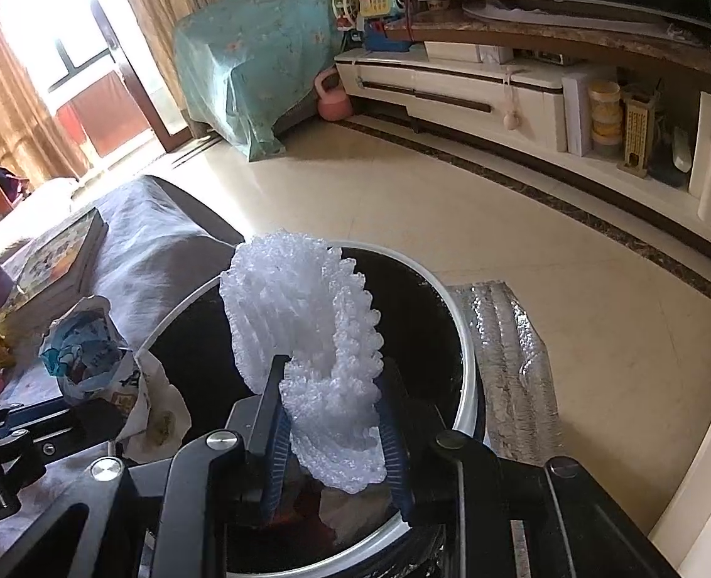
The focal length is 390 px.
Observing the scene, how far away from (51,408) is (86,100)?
4.04 metres

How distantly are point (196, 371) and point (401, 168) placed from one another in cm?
121.3

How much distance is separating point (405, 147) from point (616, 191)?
82.6 cm

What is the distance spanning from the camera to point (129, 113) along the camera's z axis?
3021mm

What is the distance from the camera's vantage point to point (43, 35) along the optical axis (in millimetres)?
2142

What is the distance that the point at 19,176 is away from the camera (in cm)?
260.6

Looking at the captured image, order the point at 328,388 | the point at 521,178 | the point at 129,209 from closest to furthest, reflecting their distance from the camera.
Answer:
the point at 328,388, the point at 129,209, the point at 521,178

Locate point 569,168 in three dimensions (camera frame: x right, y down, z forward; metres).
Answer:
(0.601, -0.321, 0.921)

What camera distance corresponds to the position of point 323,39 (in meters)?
1.56

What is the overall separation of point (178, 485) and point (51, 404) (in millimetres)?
134

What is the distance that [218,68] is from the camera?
1566 mm

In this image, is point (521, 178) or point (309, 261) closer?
point (309, 261)

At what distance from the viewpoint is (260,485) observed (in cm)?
6.7

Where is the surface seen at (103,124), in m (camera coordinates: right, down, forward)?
(-2.447, -1.587, 2.947)

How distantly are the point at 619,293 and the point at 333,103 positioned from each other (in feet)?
4.99

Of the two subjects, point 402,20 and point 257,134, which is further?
point 257,134

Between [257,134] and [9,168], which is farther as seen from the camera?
[9,168]

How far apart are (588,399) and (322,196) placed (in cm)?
106.9

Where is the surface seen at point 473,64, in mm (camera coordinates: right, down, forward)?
(382, -691, 1025)

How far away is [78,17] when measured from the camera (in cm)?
227.1

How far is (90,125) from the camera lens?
2.88 metres

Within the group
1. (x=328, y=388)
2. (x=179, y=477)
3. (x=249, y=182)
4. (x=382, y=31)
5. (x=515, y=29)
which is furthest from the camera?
(x=249, y=182)

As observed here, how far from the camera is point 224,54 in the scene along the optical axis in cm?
156.6
